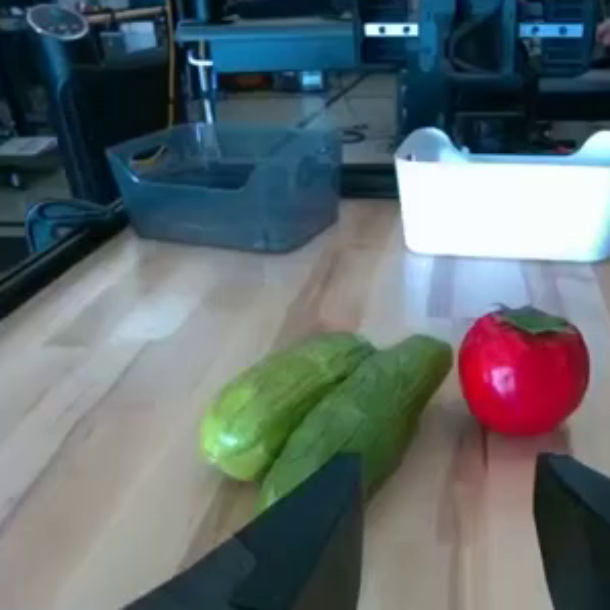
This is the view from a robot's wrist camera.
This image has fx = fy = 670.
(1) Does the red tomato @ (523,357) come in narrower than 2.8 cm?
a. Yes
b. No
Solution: b
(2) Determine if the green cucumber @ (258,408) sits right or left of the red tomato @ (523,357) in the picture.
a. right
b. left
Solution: b
